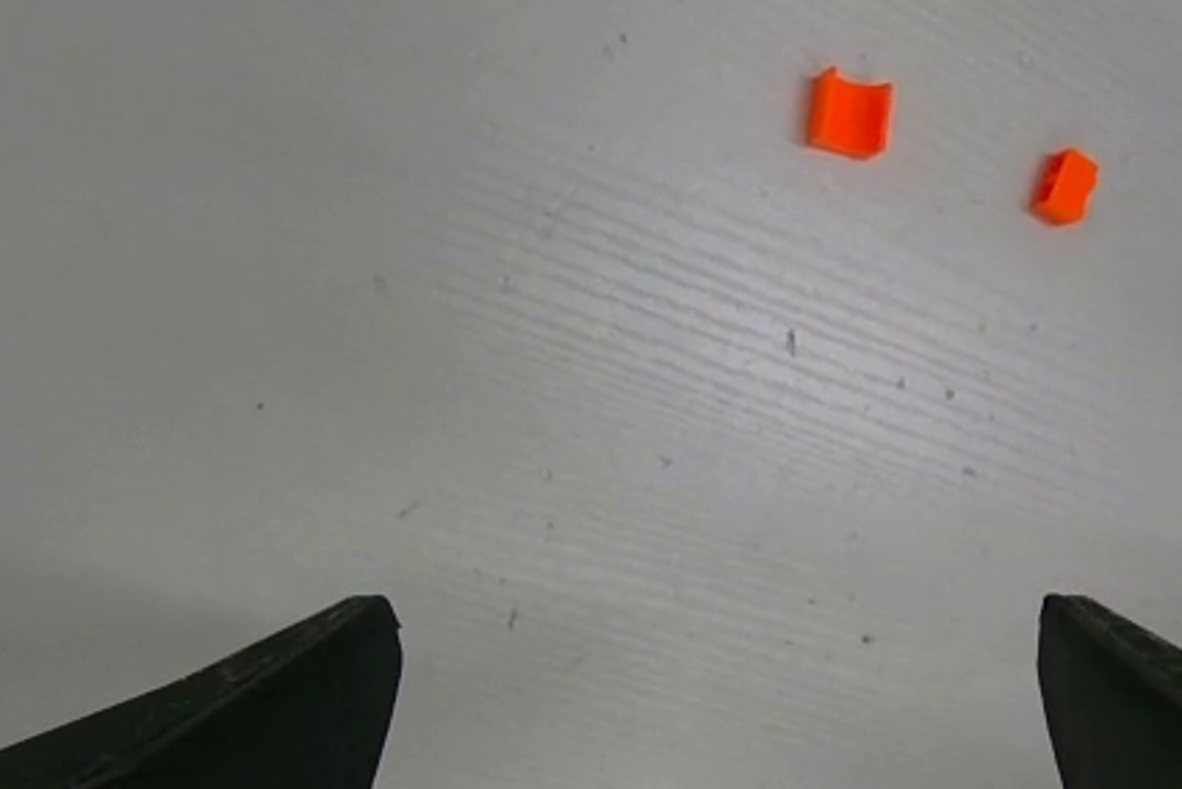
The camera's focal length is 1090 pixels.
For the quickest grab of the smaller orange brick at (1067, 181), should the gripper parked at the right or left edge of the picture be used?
Right
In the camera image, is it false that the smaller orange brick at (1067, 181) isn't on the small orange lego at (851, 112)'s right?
Yes
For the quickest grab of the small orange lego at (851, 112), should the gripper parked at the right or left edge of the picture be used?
Right
